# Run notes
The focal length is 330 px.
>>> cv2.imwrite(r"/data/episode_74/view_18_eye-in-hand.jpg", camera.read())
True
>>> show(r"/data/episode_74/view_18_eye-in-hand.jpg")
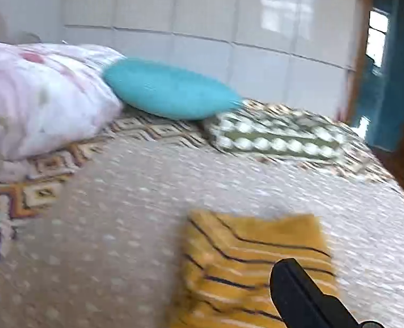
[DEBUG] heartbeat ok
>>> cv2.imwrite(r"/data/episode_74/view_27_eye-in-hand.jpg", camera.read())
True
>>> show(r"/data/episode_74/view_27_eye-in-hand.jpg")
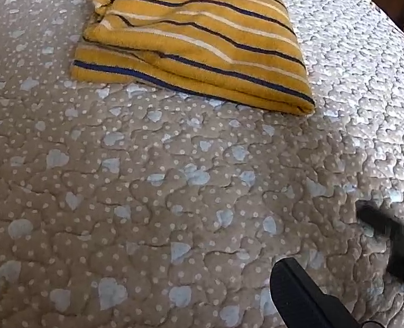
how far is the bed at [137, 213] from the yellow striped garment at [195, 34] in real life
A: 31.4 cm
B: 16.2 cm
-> B
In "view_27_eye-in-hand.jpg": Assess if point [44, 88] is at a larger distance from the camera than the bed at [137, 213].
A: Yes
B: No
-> A
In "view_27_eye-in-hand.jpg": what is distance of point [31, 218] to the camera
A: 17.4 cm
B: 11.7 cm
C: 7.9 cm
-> A
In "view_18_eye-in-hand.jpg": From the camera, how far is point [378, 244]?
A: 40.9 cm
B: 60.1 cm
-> B
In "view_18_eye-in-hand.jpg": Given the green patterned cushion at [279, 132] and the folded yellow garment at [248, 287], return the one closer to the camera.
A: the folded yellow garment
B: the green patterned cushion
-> A
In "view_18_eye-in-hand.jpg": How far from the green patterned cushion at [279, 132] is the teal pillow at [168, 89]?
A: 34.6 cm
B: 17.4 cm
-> A
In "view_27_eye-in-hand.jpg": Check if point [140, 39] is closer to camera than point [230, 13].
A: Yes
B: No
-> A
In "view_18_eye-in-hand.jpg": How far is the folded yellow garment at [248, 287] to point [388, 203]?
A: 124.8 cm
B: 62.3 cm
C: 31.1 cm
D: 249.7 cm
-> B
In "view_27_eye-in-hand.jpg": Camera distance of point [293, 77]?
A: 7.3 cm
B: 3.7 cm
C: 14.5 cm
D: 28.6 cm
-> D
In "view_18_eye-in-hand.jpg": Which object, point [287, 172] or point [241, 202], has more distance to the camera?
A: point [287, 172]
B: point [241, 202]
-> A
